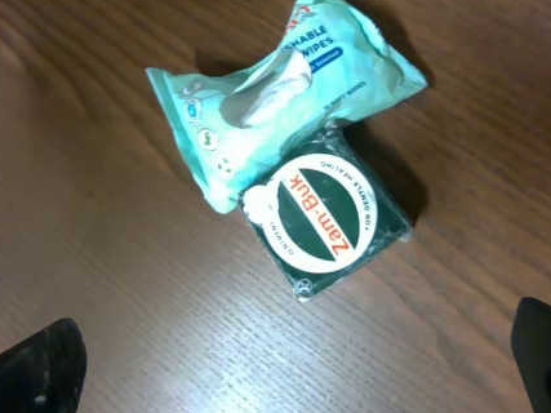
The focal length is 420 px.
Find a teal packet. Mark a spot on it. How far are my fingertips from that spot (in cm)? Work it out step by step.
Where the fingertips would meet: pixel (287, 347), depth ≈ 9.5 cm
Teal packet: pixel (333, 75), depth ≈ 18.3 cm
Ahead = object depth - fingertip depth = 18.3 - 9.5 = 8.8 cm
Right of the fingertips ≈ 2.0 cm
Down from the fingertips ≈ -8.7 cm
Distance = √(ahead² + right² + down²) = √(8.8² + 2.0² + (-8.7)²) = 12.5 cm
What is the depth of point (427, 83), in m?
0.207
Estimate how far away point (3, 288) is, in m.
0.277
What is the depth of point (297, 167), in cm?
19.9
